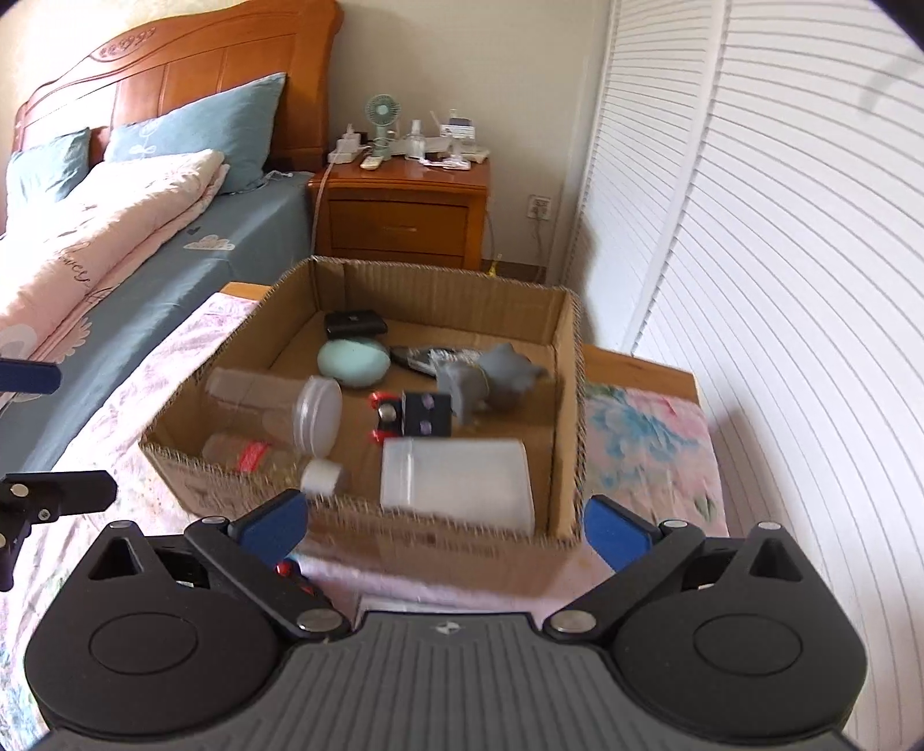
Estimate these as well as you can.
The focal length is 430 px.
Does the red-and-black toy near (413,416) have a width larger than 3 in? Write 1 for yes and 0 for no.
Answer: 0
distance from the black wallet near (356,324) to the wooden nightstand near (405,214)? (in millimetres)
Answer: 817 mm
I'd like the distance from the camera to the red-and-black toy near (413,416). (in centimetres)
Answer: 25.3 cm
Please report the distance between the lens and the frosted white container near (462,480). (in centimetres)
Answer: 23.2 cm
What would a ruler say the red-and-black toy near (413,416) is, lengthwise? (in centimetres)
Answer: 4.5 cm
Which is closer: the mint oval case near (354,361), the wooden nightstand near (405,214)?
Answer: the mint oval case
